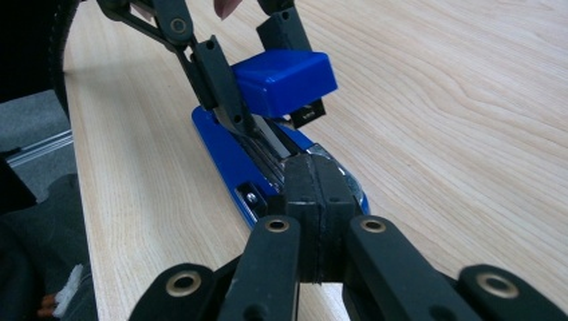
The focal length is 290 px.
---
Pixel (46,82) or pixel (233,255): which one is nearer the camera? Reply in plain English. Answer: Of pixel (46,82) and pixel (233,255), the shallower in depth is pixel (233,255).
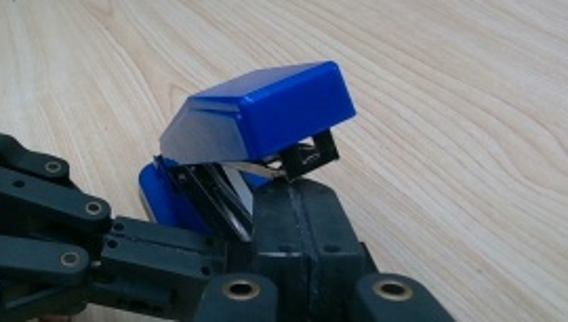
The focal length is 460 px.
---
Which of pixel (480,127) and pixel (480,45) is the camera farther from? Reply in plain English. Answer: For pixel (480,127) versus pixel (480,45), the deeper object is pixel (480,45).
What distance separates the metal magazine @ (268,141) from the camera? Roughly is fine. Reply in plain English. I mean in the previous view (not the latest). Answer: From the lens, the metal magazine @ (268,141) is about 136 millimetres away.
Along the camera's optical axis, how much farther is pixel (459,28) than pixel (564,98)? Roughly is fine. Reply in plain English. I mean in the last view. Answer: Compared with pixel (564,98), pixel (459,28) is farther from the lens by 64 millimetres.
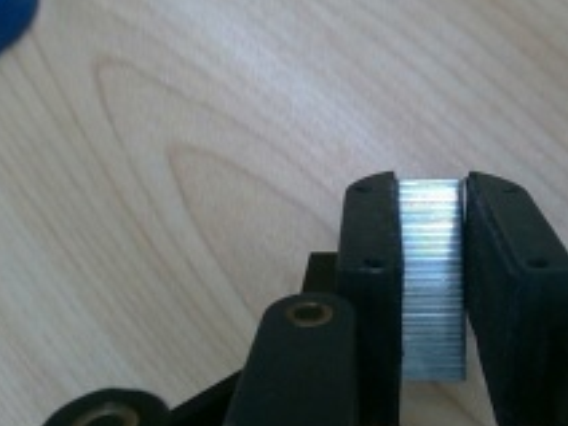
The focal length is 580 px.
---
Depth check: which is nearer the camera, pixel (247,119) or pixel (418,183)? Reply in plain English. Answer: Between pixel (247,119) and pixel (418,183), the one that comes first in depth is pixel (418,183).
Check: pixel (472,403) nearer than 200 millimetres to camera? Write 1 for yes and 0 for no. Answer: 1
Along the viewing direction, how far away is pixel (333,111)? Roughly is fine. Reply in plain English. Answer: The image puts pixel (333,111) at a depth of 127 millimetres.
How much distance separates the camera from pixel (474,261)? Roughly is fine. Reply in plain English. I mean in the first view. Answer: Pixel (474,261) appears at a camera distance of 126 millimetres.
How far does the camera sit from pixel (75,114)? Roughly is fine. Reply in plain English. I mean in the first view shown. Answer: Relative to the camera, pixel (75,114) sits at a depth of 231 millimetres.
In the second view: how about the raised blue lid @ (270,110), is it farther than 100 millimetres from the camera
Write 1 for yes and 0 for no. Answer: 0
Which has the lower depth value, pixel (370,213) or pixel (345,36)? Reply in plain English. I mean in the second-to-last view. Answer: Comparing pixel (370,213) and pixel (345,36), the smaller distance from the camera belongs to pixel (370,213).
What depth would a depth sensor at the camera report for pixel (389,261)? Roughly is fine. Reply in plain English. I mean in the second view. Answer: The range from the camera to pixel (389,261) is 171 millimetres.
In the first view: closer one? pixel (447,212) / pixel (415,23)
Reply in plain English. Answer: Of pixel (447,212) and pixel (415,23), the shallower in depth is pixel (447,212).
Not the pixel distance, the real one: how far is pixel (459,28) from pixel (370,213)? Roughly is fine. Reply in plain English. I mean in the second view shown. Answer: The Euclidean distance from pixel (459,28) to pixel (370,213) measures 172 millimetres.
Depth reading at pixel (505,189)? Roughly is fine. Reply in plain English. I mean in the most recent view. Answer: The camera sees pixel (505,189) at a depth of 89 millimetres.
